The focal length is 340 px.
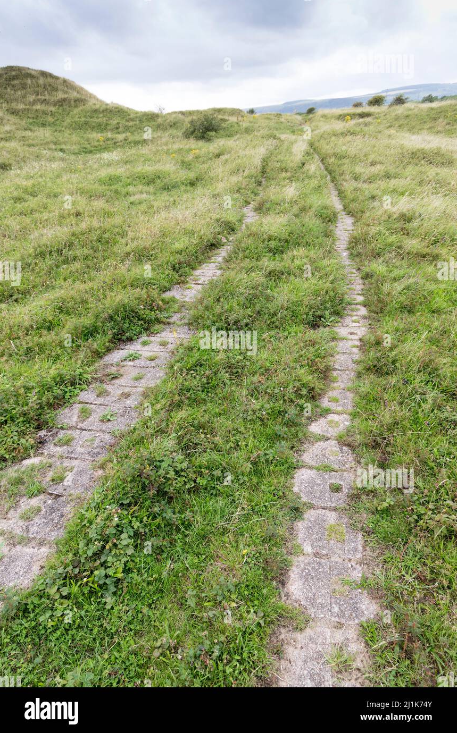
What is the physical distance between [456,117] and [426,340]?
34.6 metres

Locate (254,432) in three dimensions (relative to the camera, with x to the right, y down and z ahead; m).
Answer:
(0.35, 0.88, 4.53)

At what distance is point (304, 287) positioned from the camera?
23.9 ft

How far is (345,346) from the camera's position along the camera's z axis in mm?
6145

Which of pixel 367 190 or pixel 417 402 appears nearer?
pixel 417 402

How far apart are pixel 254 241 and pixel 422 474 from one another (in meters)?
7.45

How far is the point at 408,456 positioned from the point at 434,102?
150ft

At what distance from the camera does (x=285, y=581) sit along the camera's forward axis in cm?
315

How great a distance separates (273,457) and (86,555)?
225 cm

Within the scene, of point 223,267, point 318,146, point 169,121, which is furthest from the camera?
point 169,121

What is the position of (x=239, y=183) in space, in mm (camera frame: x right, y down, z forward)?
(475, -7726, 14358)

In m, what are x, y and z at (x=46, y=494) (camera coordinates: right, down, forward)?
(-2.05, 1.44, 3.84)

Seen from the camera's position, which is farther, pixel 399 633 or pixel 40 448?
pixel 40 448

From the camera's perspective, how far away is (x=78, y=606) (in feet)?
9.75

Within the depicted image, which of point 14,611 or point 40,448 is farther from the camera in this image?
point 40,448

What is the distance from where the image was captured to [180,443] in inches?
168

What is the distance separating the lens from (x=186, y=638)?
9.22 ft

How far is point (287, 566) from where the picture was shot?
3.25m

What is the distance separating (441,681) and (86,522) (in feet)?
10.5

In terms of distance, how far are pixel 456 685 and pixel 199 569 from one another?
2.10 meters

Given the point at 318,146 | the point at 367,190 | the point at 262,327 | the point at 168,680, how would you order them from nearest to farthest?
the point at 168,680
the point at 262,327
the point at 367,190
the point at 318,146
